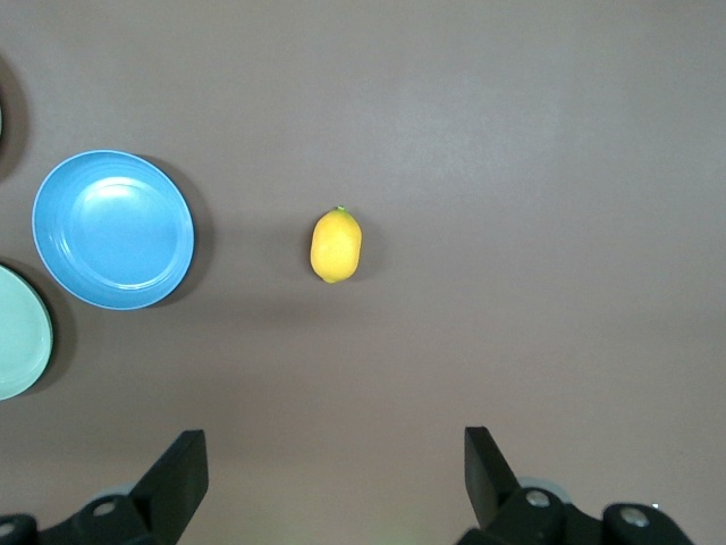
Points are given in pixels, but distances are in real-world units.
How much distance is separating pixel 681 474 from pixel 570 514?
0.713 metres

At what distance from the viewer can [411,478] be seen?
636 mm

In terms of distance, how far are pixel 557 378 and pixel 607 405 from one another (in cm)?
8.5

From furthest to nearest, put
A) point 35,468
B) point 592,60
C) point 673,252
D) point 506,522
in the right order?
point 35,468, point 673,252, point 592,60, point 506,522

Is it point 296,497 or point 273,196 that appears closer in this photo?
point 273,196

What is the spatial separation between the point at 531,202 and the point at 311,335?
33.4 centimetres

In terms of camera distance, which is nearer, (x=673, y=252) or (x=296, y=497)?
(x=673, y=252)

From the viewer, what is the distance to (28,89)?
0.529m

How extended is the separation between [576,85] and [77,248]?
65.6 cm

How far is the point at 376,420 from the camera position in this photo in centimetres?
61.7

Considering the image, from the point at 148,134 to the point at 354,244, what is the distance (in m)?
0.293

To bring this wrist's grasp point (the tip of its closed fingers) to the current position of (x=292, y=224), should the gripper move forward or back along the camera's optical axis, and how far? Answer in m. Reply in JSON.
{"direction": "forward", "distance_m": 0.399}

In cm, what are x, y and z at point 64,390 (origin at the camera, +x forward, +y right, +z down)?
(60.8, -42.2, 16.2)

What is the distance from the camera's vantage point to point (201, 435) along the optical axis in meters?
0.150

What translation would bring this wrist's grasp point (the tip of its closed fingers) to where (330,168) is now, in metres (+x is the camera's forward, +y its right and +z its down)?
(0.384, -0.033, -0.192)

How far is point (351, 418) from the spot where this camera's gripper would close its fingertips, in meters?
0.475

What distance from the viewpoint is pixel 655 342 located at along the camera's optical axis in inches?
23.38

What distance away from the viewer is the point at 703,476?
0.635 metres

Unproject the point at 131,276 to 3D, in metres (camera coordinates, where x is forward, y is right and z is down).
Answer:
(0.566, -0.304, 0.003)

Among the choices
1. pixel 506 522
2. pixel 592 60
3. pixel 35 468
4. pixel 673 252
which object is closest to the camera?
pixel 506 522

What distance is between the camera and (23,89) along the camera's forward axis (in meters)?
0.529

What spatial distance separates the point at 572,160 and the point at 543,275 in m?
0.148

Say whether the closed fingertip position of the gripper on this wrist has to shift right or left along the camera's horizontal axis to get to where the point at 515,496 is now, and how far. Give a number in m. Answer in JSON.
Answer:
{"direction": "right", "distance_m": 0.048}

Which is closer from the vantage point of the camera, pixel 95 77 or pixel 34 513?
pixel 95 77

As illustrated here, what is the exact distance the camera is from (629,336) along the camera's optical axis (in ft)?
1.942

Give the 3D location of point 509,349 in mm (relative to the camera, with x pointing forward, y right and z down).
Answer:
(596, 196, 102)

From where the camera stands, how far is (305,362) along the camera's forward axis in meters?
0.600
